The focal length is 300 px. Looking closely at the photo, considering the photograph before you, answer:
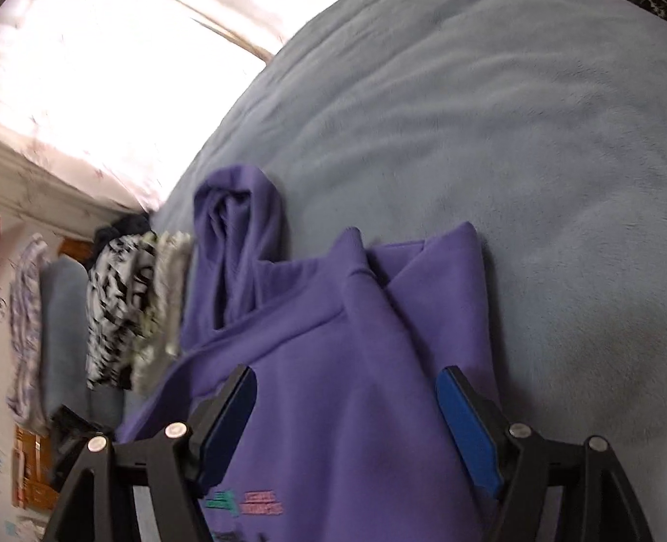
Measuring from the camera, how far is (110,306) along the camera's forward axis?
0.406 metres

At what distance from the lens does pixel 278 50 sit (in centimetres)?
88.7

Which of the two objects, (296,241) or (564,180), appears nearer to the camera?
(564,180)

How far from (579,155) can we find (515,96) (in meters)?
0.076

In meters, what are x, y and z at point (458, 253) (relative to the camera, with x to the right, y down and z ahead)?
(0.060, -0.009, 0.136)

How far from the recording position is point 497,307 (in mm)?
134

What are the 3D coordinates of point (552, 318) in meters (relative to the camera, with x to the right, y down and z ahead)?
(0.102, 0.020, 0.111)

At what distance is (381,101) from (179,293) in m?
0.474

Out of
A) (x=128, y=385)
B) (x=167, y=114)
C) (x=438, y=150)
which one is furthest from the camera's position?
(x=167, y=114)

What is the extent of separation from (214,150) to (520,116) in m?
0.842

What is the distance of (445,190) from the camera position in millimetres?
185

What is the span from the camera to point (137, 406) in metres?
0.578

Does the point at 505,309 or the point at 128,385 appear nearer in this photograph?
the point at 505,309

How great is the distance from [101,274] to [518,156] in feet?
2.270

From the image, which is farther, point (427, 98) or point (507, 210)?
point (427, 98)

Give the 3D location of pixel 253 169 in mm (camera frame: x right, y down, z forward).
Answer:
(-107, -137, 377)

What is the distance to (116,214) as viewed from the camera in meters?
1.249

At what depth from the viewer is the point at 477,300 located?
12.4cm

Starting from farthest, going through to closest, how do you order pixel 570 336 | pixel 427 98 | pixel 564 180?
pixel 427 98 > pixel 564 180 > pixel 570 336

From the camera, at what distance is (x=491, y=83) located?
0.184 meters

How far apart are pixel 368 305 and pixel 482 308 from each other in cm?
5.5

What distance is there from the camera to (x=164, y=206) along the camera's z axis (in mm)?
1186

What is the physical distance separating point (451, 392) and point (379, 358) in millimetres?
46
